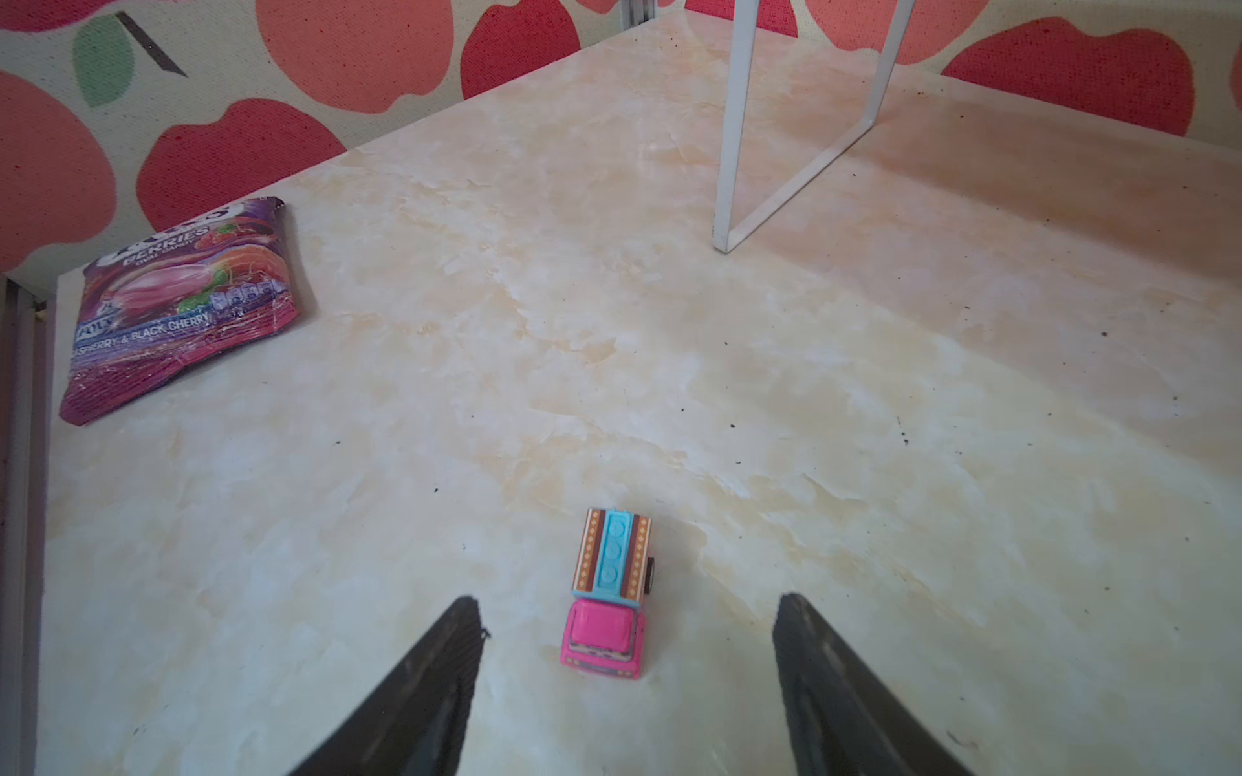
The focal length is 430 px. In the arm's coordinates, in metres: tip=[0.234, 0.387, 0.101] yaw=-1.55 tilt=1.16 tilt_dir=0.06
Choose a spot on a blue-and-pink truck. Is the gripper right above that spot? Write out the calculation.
Blue-and-pink truck: at (609, 595)
Going straight down, the gripper lands at: (646, 678)
Error right in the image: about -0.011 m
Error up in the image: about 0.019 m
Image right, in the arm's axes = (cos(yaw), sin(yaw)) = (cos(-1.55), sin(-1.55)) = (0.021, -1.000)
Image up, in the arm's axes = (-sin(yaw), cos(yaw)) = (1.000, 0.021)
Move = error right * image right + error up * image up = -0.011 * (0.021, -1.000) + 0.019 * (1.000, 0.021) = (0.019, 0.011) m
Goal = tip + move = (0.234, 0.387) + (0.019, 0.011) = (0.253, 0.398) m
Distance to move = sqrt(0.019^2 + 0.011^2) = 0.022 m
Lined up (within 0.02 m)? 0.022 >= 0.02, so no
